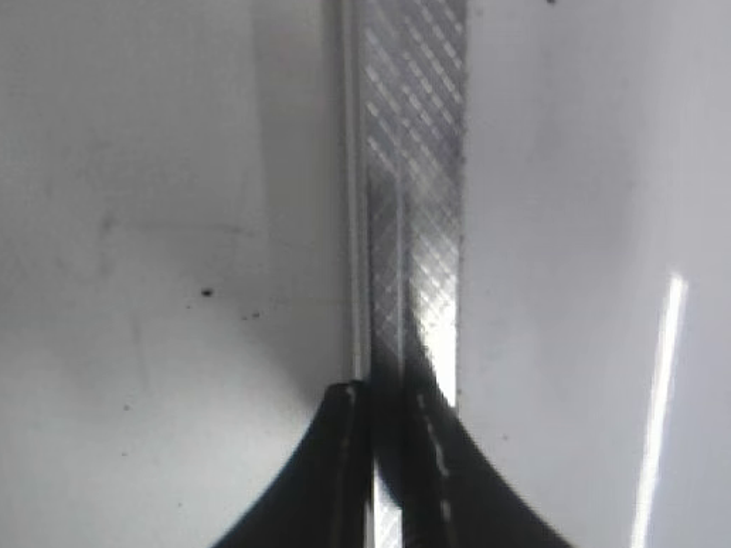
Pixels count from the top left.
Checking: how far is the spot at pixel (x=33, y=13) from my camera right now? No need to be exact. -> 9 cm.
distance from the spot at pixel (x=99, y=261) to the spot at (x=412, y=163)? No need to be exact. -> 5 cm.
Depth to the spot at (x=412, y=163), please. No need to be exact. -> 10 cm.
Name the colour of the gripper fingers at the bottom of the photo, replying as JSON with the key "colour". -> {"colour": "black"}
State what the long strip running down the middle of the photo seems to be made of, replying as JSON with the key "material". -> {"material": "metal"}
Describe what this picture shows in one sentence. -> A blurry close-up shows a gripper reaching in from the bottom edge over a long, shiny textured strip that runs between pale, speckled surfaces, with a bright streak of light on the right.
